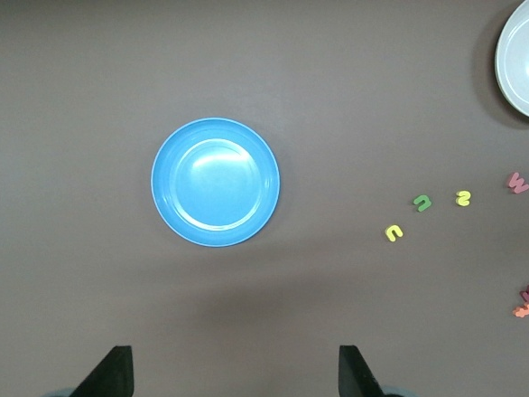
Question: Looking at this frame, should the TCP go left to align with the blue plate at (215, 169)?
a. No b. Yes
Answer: b

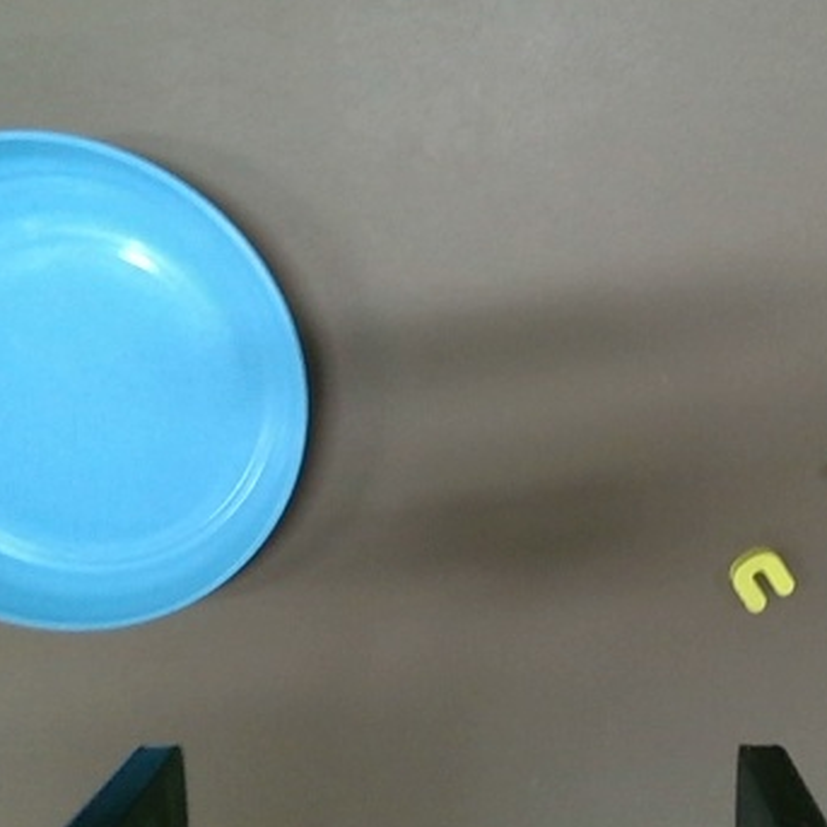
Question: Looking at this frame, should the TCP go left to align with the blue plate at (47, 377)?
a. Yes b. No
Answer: a

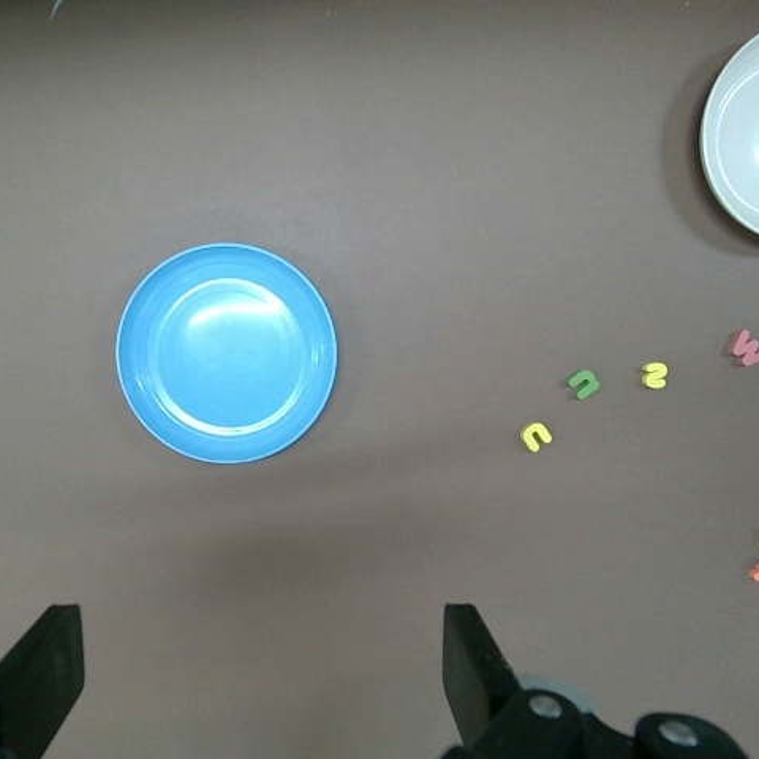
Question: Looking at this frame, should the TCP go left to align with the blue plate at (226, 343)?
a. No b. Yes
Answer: b

